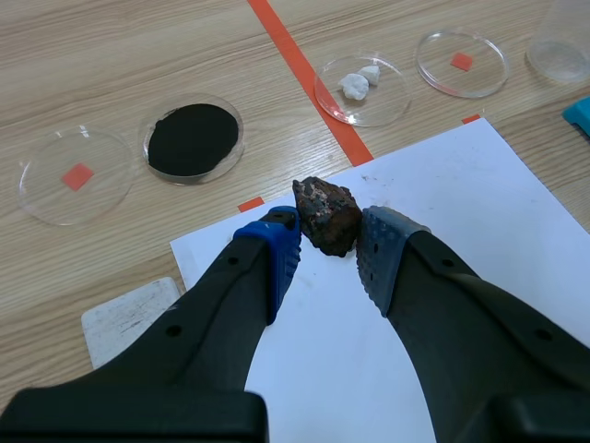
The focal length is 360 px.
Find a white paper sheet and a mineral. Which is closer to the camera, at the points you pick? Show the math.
White paper sheet: pixel (479, 185), depth ≈ 29.5 cm
Mineral: pixel (327, 217), depth ≈ 13.1 cm
Comparison: 13.1 < 29.5
Closer: mineral
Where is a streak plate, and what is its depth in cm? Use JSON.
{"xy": [130, 318], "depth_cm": 22.9}
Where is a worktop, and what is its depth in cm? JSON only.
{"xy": [84, 75], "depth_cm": 33.4}
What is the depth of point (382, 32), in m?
0.373
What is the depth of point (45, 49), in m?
0.347
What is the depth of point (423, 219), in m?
0.279
